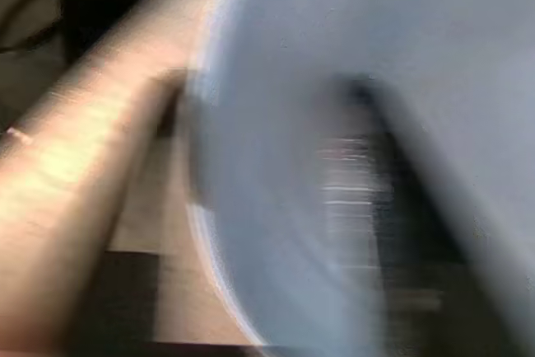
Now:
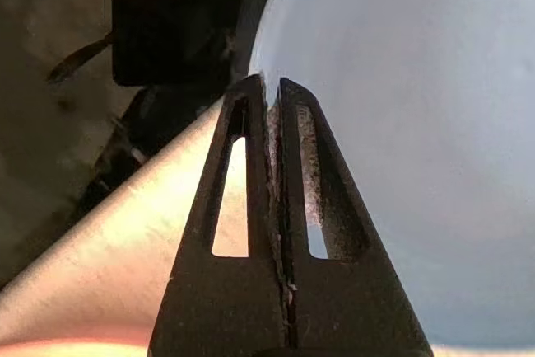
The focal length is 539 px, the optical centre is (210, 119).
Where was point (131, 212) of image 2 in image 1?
[1, 208]
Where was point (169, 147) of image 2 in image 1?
[45, 116]
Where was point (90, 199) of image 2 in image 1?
out of view
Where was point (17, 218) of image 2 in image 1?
out of view
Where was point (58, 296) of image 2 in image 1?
out of view
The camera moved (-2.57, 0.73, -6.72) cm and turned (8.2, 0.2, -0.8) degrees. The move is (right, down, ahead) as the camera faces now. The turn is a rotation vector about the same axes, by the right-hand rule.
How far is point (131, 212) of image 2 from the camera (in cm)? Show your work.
In image 1: (1, 208)
Lens distortion: small
With the camera's turn undone = (1, 208) rotated by (-8.2, -0.2, 0.8) degrees = (-10, 287)
Parallax in x = -10 - 131 = -141 px
Pixels from centre = -10 - 210 = -220 px
Depth = (focal length * move right - pixels from centre * move ahead) / parallax = (539 * (-2.57) - (-220) * (-6.72)) / (-141) = (-1385.23 - 1478.4) / (-141) = -2863.63 / (-141) = 20.3 cm
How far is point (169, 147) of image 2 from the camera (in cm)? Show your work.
In image 1: (45, 116)
Lens distortion: small
With the camera's turn undone = (45, 116) rotated by (-8.2, -0.2, 0.8) degrees = (41, 191)
Parallax in x = 41 - 169 = -128 px
Pixels from centre = 41 - 210 = -169 px
Depth = (focal length * move right - pixels from centre * move ahead) / parallax = (539 * (-2.57) - (-169) * (-6.72)) / (-128) = (-1385.23 - 1135.68) / (-128) = -2520.91 / (-128) = 19.7 cm
